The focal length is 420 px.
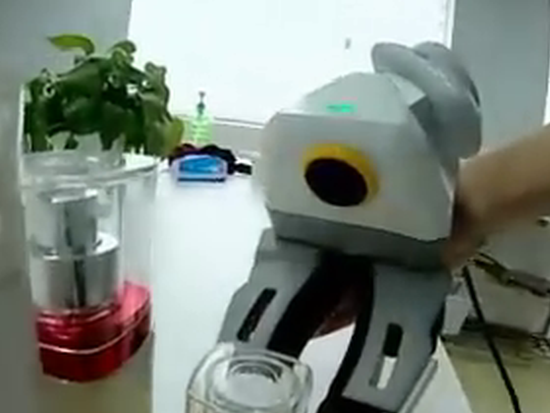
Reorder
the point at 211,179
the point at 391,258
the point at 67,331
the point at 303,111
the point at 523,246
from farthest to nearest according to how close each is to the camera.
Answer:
the point at 523,246 → the point at 211,179 → the point at 391,258 → the point at 303,111 → the point at 67,331

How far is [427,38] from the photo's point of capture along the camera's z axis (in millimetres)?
2186

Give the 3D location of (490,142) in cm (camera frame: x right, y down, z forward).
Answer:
(124.8, -42.8, 218.5)

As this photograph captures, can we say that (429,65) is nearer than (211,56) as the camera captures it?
Yes

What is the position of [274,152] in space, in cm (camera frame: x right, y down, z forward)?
(0.0, -1.9, 14.7)

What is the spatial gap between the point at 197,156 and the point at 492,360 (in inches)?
75.96

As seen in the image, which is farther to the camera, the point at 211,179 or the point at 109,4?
the point at 109,4

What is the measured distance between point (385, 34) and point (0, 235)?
246.7cm

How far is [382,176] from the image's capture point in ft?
0.444

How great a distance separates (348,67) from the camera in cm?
225.4

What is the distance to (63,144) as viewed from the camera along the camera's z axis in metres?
0.723

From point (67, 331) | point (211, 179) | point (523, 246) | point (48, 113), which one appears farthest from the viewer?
point (523, 246)

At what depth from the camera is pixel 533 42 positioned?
2.060 m

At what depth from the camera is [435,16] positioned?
7.066 feet

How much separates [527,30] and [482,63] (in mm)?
450

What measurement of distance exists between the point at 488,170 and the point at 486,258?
2278mm

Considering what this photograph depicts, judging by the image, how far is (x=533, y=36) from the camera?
6.736ft

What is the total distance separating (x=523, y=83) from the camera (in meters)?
2.112

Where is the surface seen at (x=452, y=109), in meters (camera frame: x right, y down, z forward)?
(0.062, -0.037, 0.135)

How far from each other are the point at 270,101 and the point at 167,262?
196.1cm

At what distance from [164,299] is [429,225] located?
307 mm

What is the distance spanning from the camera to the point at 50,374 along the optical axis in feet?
0.253

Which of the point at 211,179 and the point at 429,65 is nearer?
the point at 429,65
